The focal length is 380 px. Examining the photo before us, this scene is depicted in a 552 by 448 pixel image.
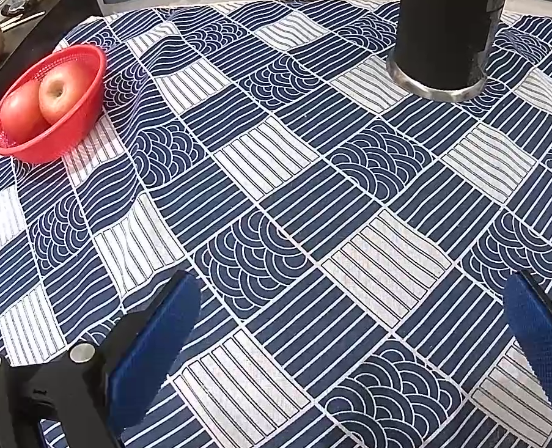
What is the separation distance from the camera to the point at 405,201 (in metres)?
0.301

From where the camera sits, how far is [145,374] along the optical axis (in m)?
0.085

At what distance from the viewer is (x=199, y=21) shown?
49.2cm

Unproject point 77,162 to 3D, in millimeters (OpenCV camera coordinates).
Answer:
(-227, -60, 381)

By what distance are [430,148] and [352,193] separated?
0.089m

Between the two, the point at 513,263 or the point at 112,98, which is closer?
the point at 513,263

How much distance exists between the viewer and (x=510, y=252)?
0.857 ft

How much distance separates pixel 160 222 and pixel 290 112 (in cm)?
16.8

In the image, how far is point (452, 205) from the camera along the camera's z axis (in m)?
0.292

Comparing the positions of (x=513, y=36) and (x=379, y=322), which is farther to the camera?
(x=513, y=36)

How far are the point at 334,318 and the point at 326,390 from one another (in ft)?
0.176

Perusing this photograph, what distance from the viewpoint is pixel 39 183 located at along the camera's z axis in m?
0.375

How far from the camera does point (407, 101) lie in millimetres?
356

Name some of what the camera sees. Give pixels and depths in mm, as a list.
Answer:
- black utensil holder [449,16]: 270 mm
- round bench [288,198]: 319 mm

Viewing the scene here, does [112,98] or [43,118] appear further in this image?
[112,98]

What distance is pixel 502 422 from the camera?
203mm

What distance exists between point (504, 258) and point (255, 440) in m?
0.233

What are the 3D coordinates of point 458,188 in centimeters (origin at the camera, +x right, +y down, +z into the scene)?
(15.8, -2.8, 29.9)
